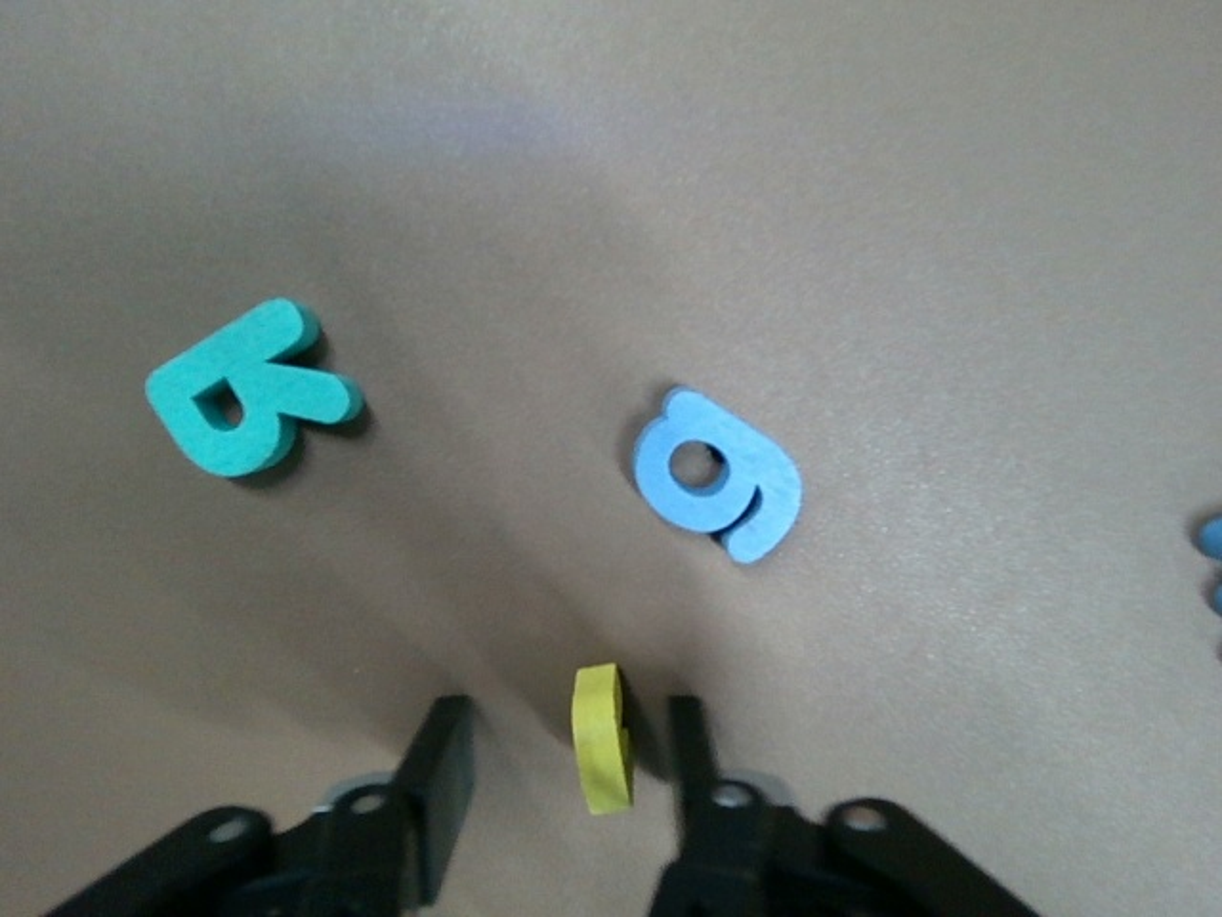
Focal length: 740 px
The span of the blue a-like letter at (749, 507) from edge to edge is 2 centimetres.
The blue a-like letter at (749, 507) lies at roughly 14 centimetres from the camera.
